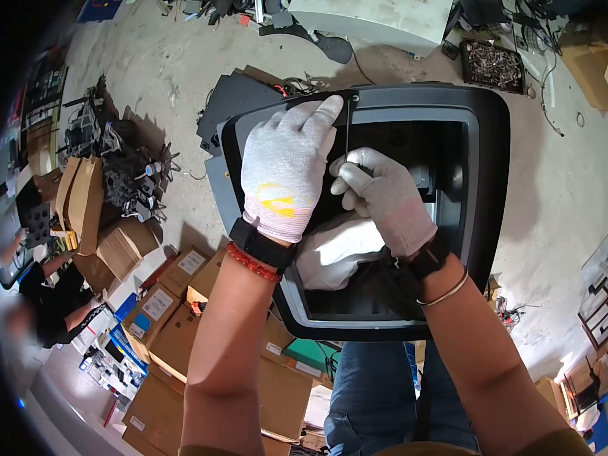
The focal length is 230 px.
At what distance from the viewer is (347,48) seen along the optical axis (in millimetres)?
622

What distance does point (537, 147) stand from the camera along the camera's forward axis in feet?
1.65

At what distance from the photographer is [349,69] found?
66.2 cm

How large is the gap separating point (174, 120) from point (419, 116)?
113.6 centimetres

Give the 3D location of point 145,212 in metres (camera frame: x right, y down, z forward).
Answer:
(-0.902, -0.104, 1.089)

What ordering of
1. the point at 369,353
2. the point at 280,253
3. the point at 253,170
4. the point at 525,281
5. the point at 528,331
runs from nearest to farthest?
the point at 253,170, the point at 280,253, the point at 369,353, the point at 525,281, the point at 528,331

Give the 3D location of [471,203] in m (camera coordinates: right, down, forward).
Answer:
(0.201, -0.034, 0.229)

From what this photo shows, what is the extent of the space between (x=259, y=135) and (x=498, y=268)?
45.72 inches

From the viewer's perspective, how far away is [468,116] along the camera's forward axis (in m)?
0.19

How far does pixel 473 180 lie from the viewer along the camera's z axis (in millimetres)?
217

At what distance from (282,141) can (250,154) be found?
0.124 feet

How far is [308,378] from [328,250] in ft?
2.75

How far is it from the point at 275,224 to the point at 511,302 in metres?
1.40

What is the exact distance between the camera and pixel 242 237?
0.20 metres

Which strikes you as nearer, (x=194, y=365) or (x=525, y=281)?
(x=194, y=365)

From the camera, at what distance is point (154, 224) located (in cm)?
125.2

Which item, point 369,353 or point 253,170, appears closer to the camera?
point 253,170

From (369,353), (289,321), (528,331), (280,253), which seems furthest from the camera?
(528,331)

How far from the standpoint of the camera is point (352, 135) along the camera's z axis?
17.27 inches

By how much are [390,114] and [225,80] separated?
2.537 ft

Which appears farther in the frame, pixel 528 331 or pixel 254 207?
pixel 528 331

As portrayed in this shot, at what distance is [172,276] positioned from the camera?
3.354ft

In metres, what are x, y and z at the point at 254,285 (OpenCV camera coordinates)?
(-0.046, 0.051, 0.206)
